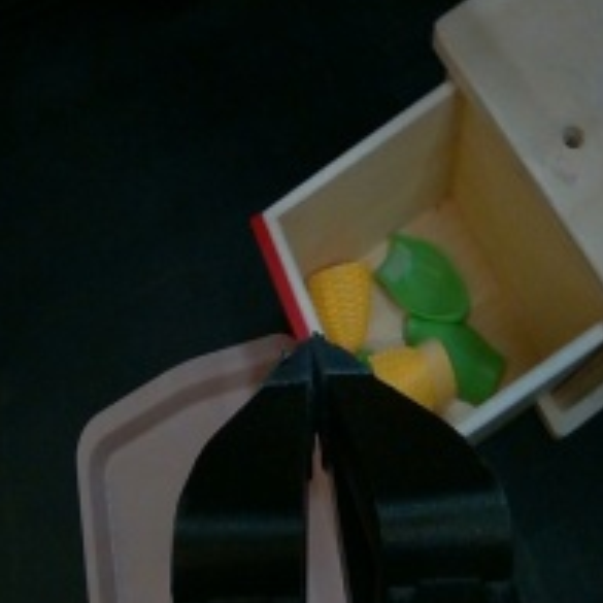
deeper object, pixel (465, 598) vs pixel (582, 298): Pixel (582, 298)
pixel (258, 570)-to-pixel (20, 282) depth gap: 28.9 centimetres
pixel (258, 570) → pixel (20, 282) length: 35.7 centimetres
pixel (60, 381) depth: 33.1 centimetres
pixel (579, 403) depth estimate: 25.9 centimetres
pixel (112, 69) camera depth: 40.8 centimetres
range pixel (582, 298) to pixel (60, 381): 31.7 centimetres
